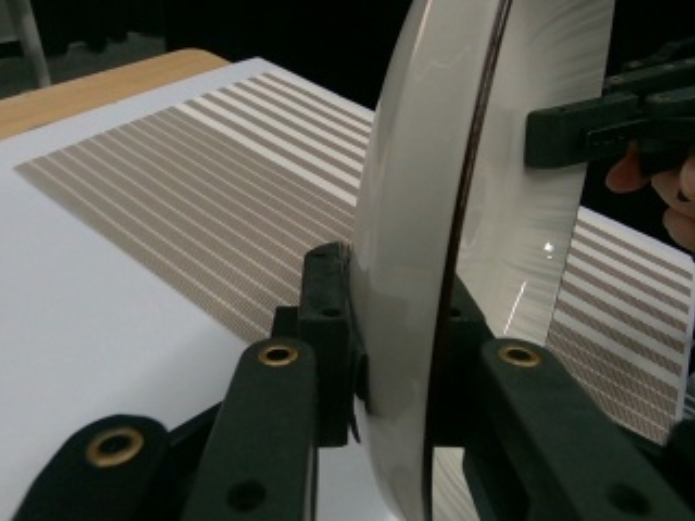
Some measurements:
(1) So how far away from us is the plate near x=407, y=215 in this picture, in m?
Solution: around 0.069 meters
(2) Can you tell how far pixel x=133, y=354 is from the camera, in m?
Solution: around 0.246 meters
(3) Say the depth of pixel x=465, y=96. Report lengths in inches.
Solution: around 2.6 inches
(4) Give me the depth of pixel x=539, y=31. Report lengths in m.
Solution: around 0.169 meters
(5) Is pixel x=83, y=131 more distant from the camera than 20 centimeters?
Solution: yes
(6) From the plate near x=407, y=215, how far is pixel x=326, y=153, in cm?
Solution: around 36.1 centimeters
